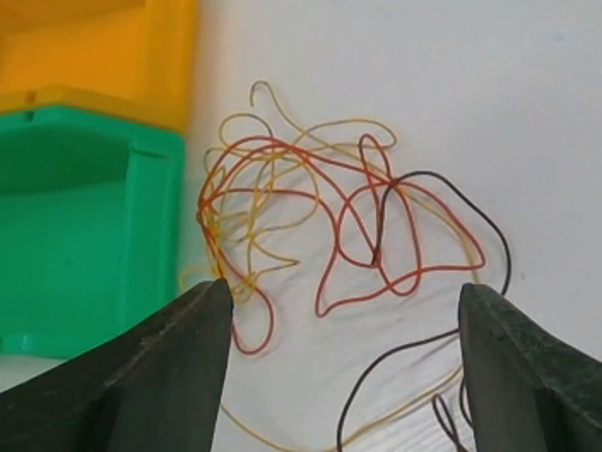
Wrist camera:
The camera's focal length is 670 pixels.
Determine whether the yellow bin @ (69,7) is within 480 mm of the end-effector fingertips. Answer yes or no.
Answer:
yes
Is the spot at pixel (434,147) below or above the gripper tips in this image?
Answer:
above
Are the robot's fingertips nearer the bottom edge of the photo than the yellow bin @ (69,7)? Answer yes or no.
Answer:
yes
